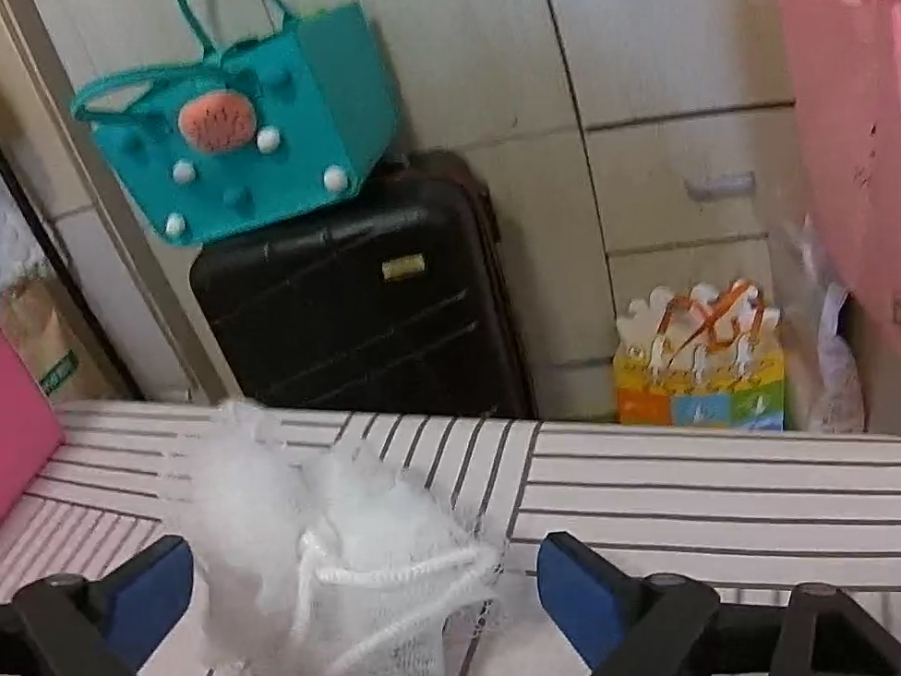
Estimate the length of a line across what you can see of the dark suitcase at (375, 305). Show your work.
Physical size ≈ 36.4 cm
Edge pixels: (218, 339), (503, 279)
Apparent size = √((503 - 218)² + (339 - 279)²) = 291 px
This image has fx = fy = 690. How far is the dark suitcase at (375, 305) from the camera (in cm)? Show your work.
Depth = focal length · physical size / apparent size = 690 · 36.4 / 291 = 86.3 cm
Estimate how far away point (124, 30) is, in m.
0.86
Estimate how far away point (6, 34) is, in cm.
100.6
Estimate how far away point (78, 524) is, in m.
0.25
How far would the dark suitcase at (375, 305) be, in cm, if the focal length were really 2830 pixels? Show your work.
Depth = focal length · physical size / apparent size = 2830 · 36.4 / 291 = 354.0 cm
